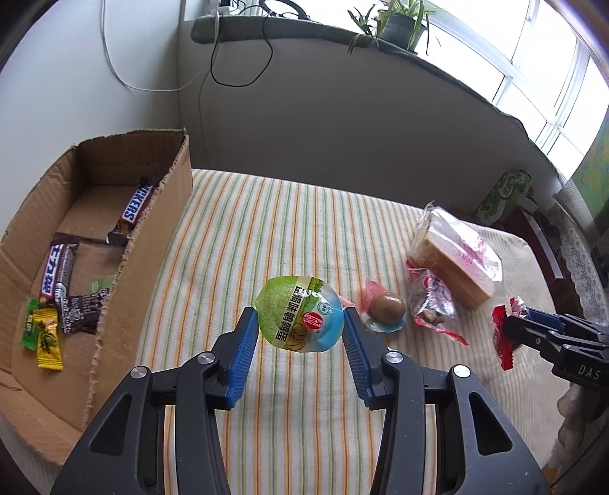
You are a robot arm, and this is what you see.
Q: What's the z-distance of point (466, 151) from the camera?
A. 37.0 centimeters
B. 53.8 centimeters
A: B. 53.8 centimeters
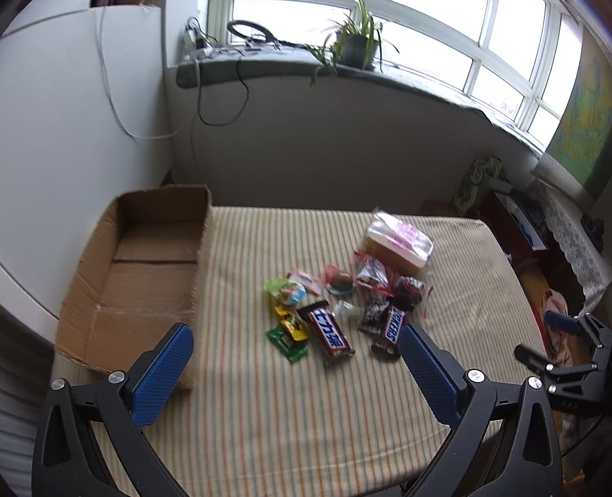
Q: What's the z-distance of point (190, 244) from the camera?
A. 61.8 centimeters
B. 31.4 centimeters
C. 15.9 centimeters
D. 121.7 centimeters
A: B. 31.4 centimeters
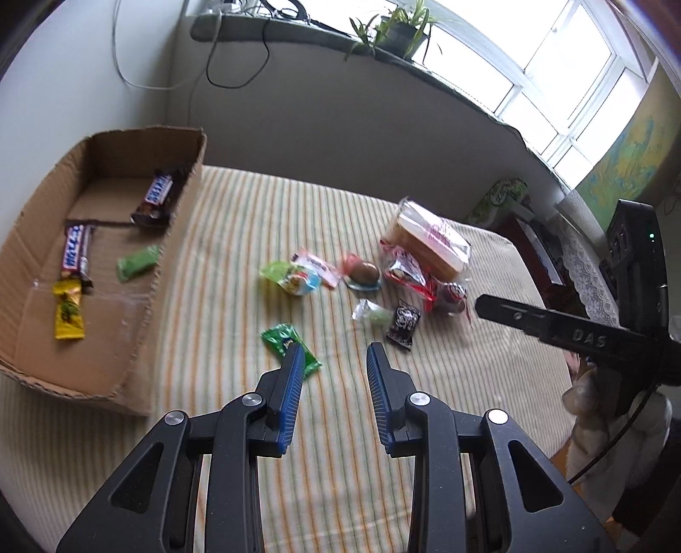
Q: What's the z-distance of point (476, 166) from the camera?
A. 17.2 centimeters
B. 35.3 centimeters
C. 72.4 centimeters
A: C. 72.4 centimeters
